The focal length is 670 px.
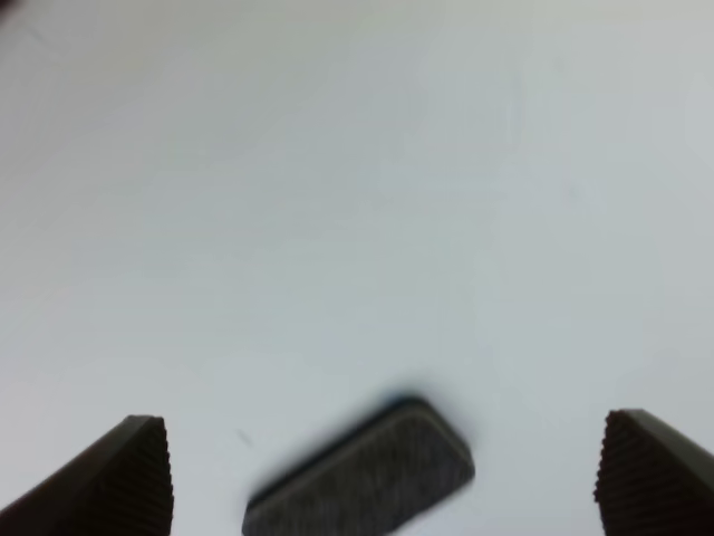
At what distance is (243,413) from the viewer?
27.5cm

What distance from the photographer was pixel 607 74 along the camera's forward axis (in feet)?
0.79

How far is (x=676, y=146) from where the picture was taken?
0.25 metres

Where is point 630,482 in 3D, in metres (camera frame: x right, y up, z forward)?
(0.043, -0.033, 0.109)

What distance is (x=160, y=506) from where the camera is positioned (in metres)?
0.12

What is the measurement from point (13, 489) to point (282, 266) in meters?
0.14

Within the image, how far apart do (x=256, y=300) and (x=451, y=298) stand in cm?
7.6

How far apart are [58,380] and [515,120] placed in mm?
196

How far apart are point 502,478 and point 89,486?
231 mm

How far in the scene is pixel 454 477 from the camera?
296mm

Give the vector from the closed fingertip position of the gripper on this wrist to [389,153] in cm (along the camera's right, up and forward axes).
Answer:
(0.6, 7.3, 12.0)

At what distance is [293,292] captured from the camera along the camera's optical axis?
0.26 meters

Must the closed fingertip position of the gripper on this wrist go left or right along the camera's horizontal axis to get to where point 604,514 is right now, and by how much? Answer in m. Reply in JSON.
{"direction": "right", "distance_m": 0.039}

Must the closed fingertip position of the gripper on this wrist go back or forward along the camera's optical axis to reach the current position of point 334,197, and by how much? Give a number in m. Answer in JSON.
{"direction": "forward", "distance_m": 0.127}

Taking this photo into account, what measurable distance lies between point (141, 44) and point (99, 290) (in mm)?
89

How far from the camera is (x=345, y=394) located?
27.4cm

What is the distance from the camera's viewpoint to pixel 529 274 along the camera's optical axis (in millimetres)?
261

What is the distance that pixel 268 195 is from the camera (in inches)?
9.84

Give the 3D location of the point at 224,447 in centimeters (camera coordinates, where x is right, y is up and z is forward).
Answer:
(-5.7, -7.2, 27.9)

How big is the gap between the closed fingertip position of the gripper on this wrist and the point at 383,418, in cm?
15.8

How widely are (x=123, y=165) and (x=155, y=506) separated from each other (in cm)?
15.4

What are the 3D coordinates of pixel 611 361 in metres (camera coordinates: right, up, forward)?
(0.101, -0.036, 0.276)
